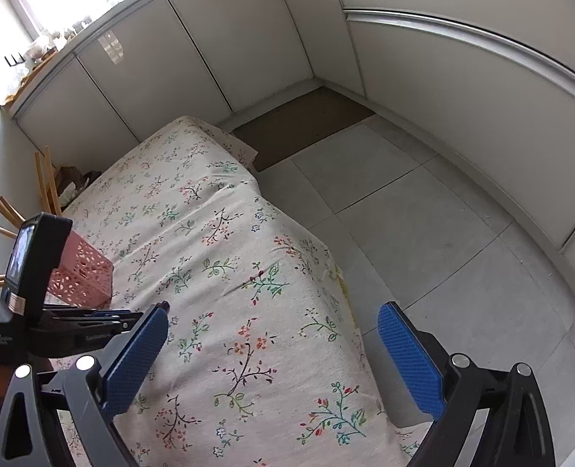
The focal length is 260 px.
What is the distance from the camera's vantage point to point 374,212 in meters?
0.61

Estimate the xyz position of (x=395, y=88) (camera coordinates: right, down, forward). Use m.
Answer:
(0.299, -0.393, 0.590)

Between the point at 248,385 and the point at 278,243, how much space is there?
131 mm

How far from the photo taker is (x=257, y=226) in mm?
266

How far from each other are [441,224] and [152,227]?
0.58 metres

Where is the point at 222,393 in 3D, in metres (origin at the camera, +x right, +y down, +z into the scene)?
(-0.049, 0.127, 0.174)

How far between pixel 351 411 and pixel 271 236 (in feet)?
0.56

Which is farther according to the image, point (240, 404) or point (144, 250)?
point (144, 250)

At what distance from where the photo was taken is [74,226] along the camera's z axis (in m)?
0.47

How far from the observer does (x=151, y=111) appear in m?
0.84

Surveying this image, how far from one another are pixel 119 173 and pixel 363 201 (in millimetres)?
604

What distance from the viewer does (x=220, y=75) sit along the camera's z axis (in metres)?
0.86

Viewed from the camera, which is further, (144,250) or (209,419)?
(144,250)

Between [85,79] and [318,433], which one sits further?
[85,79]

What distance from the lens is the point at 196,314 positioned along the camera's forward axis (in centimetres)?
23.0

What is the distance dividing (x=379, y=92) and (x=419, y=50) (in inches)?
10.29

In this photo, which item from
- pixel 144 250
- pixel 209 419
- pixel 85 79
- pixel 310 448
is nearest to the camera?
pixel 310 448

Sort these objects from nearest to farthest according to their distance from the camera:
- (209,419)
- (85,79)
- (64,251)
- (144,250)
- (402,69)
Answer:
(209,419)
(64,251)
(144,250)
(402,69)
(85,79)

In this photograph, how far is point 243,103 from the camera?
987mm

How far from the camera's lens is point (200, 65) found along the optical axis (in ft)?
2.62

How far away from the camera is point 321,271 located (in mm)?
291

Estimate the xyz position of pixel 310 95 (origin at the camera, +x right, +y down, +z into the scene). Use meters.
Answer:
(0.112, -0.622, 1.063)

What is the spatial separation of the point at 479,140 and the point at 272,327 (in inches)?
21.56
